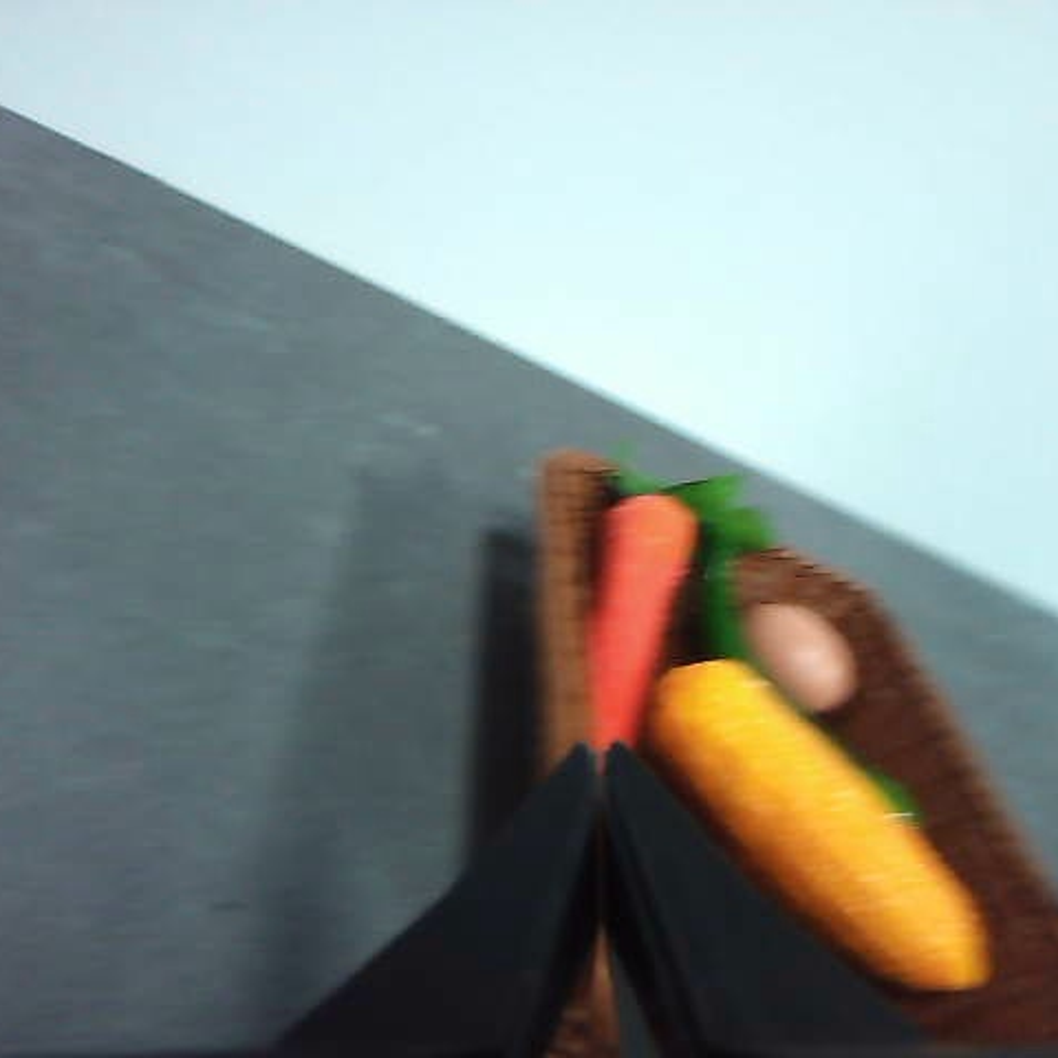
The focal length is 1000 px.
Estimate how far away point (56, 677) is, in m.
0.288
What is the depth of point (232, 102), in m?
0.635
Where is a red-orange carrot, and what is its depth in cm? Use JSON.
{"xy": [633, 605], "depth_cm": 39.0}
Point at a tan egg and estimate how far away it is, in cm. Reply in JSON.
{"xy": [801, 655], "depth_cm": 45.1}
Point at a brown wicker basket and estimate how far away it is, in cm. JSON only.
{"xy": [979, 871], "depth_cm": 36.9}
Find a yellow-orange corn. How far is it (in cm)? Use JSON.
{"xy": [818, 821], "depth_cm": 33.4}
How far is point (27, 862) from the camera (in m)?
0.240
